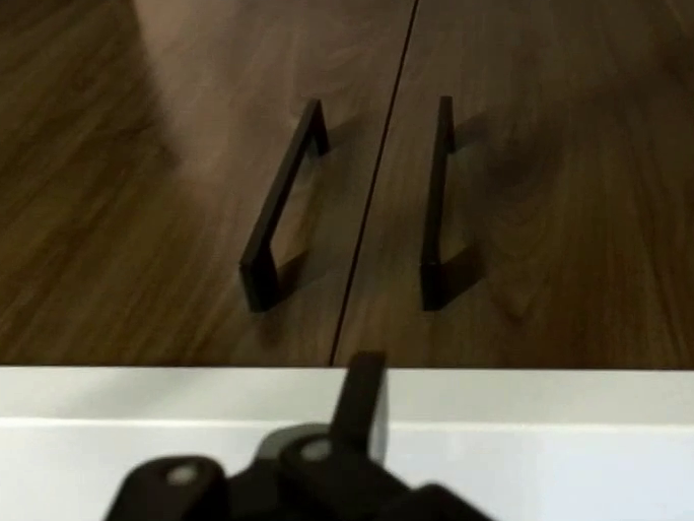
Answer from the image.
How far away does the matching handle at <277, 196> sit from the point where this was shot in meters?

0.484 m

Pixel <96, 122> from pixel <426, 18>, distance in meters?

0.355 m

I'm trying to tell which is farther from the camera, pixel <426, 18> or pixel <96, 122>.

pixel <426, 18>

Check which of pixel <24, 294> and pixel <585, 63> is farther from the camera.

pixel <585, 63>

